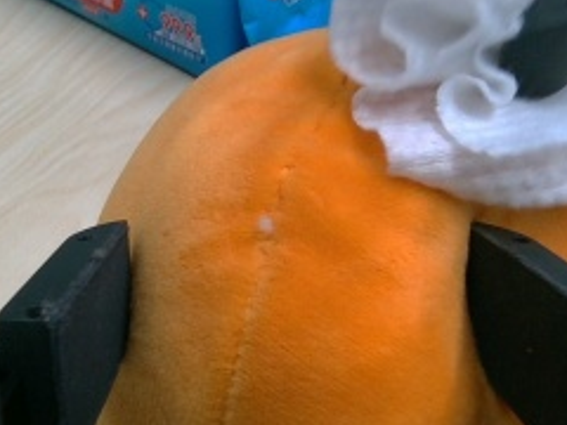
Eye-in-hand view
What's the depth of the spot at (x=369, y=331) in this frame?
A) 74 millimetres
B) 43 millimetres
A)
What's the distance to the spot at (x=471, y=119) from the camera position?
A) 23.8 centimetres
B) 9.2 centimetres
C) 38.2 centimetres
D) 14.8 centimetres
B)
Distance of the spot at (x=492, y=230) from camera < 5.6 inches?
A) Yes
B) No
A)
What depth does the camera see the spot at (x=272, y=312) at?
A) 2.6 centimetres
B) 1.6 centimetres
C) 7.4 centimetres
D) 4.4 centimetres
C)
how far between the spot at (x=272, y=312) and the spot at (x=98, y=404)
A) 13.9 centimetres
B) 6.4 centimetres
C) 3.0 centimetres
C)
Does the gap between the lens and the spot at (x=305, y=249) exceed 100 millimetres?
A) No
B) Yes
A)
